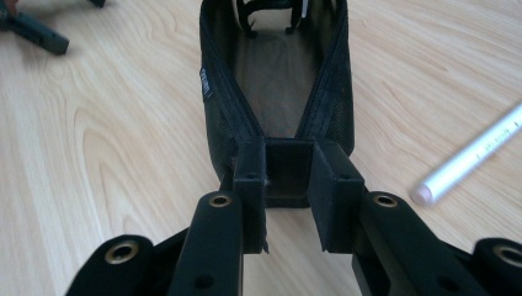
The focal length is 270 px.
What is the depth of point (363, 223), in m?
0.071
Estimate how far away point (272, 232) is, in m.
0.160
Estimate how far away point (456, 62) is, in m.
0.246
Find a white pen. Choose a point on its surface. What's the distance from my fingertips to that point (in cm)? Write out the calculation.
Where the fingertips would meet: at (281, 163), depth ≈ 11.2 cm
White pen: at (430, 189), depth ≈ 16.1 cm
Ahead = object depth − fingertip depth = 16.1 − 11.2 = 4.9 cm
Right of the fingertips ≈ 9.4 cm
Down from the fingertips ≈ 1.9 cm
Total distance = √(ahead² + right² + down²) = √(4.9² + 9.4² + 1.9²) = 10.8 cm
